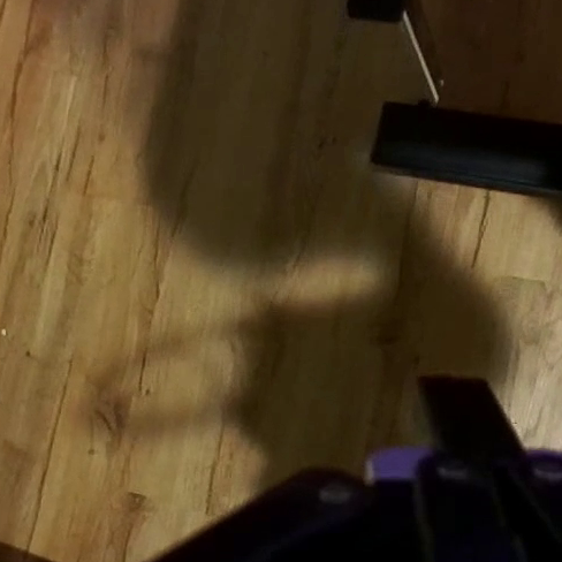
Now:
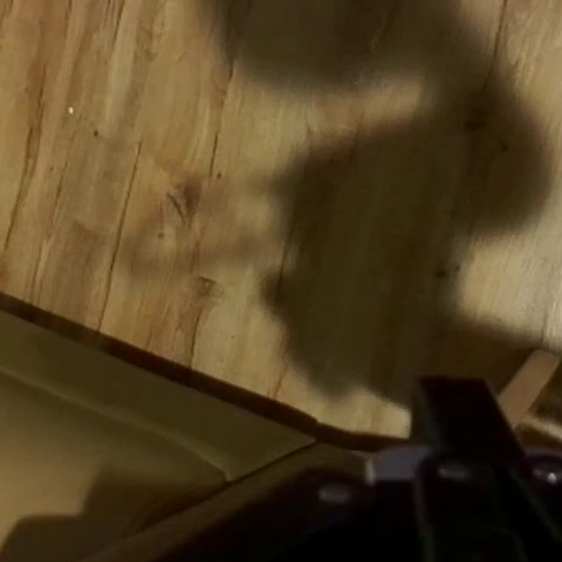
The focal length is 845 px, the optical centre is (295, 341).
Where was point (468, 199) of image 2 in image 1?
[386, 409]
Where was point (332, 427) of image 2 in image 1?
out of view
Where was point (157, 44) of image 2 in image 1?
[87, 269]
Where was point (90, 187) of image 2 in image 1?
[21, 405]
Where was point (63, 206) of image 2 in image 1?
out of view
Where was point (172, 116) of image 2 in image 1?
[101, 336]
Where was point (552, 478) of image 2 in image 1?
on the gripper
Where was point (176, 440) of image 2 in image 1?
out of view
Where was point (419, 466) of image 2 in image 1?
on the gripper
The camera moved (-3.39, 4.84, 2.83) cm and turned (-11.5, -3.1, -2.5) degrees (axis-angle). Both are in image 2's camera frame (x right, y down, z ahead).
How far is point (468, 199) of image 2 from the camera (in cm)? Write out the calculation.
Same point in image 1: (386, 409)
Lens distortion: small
Without the rotation = (386, 409) rotated by (11.5, 3.1, 2.5) degrees = (434, 244)
Disparity in y = 244 - 199 = 45 px
Pixels from centre = 244 - 341 = -97 px
Depth = (focal length * move down - pixels from centre * move ahead) / disparity = (845 * 4.84 - (-97) * 2.83) / 45 = (4089.8 - (-274.51)) / 45 = 4364.31 / 45 = 97.0 cm
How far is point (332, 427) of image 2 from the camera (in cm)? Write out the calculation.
Same point in image 1: out of view, so can't triangulate
Depth ~ 105.5 cm
